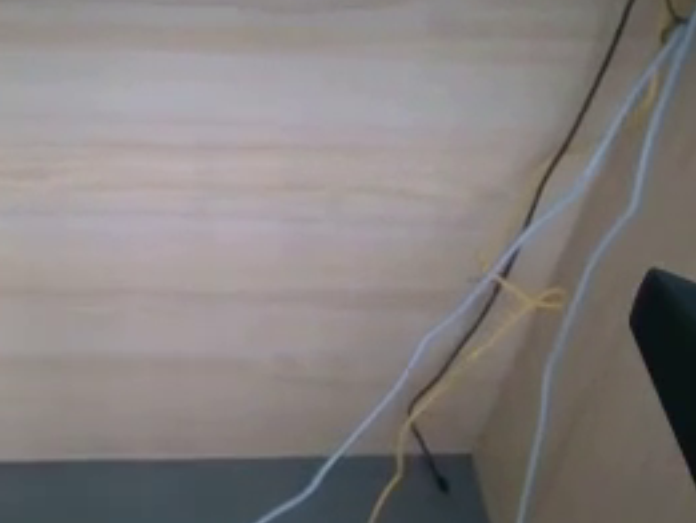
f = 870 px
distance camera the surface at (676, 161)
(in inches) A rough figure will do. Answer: Approximately 34 in.
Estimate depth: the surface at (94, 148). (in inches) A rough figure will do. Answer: Approximately 34 in.
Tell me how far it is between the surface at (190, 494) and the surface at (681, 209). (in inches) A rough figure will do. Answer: Approximately 27 in.
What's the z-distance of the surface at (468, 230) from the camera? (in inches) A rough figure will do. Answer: Approximately 40 in.
